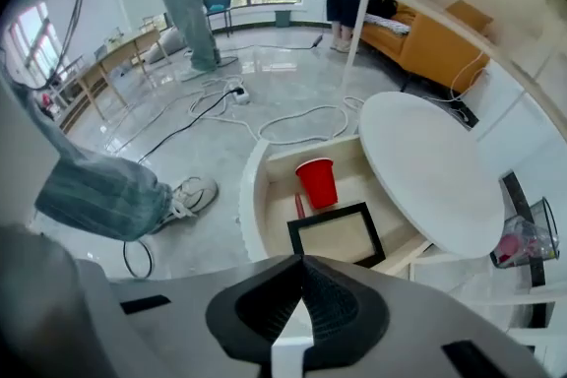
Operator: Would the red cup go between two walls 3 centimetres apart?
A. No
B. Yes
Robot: A.
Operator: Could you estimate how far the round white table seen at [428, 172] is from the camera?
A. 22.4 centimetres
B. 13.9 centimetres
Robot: A.
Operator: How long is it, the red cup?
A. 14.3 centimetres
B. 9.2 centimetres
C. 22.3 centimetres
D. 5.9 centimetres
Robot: B.
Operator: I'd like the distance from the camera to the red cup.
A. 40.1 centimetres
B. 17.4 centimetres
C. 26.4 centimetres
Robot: C.
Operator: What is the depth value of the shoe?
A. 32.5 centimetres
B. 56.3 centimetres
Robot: A.
